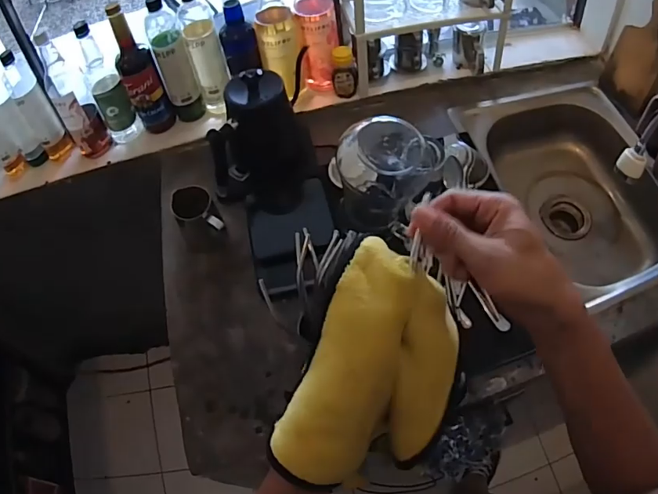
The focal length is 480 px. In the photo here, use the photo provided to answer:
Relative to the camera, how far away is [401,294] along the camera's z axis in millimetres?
332

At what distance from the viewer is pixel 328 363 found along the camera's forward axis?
0.340 m

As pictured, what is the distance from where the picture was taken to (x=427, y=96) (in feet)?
3.005

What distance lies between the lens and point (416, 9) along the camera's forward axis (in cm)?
80.4

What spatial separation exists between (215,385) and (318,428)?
0.372 metres

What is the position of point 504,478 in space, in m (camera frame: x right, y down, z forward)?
(0.489, 0.694, 1.224)

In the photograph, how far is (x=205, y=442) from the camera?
24.41 inches

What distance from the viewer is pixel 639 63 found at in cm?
77.7

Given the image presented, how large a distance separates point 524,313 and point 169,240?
0.623 m

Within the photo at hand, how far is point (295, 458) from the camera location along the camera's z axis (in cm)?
33.6

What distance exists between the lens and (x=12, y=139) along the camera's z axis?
0.843 metres

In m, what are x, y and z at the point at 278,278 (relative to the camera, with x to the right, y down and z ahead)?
(-0.080, 0.050, 0.758)

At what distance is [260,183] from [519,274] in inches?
24.75

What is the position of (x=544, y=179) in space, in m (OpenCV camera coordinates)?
(0.463, -0.139, 0.958)

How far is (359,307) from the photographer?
13.15 inches

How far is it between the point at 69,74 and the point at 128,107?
144.5 centimetres
